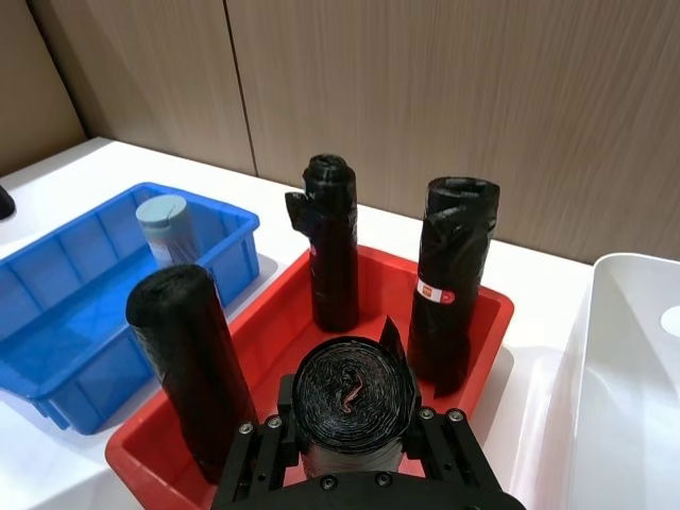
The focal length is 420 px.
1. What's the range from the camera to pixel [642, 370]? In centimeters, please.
32.3 centimeters
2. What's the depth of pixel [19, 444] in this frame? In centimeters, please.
31.7 centimeters
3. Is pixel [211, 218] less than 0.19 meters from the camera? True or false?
false
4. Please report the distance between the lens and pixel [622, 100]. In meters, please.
0.357 meters
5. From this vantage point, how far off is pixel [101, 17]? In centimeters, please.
60.4 centimeters
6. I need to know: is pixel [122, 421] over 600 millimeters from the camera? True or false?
false
